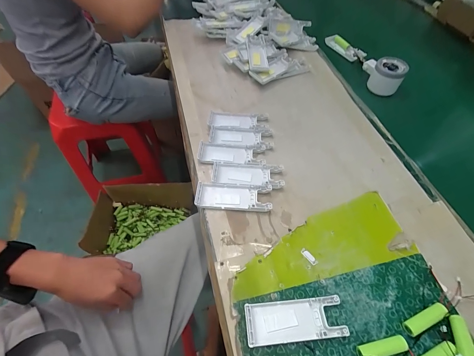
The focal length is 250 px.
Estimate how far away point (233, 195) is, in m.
0.342
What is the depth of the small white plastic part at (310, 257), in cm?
30.6
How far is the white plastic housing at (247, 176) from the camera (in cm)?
36.8
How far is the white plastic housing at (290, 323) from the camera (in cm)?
26.4
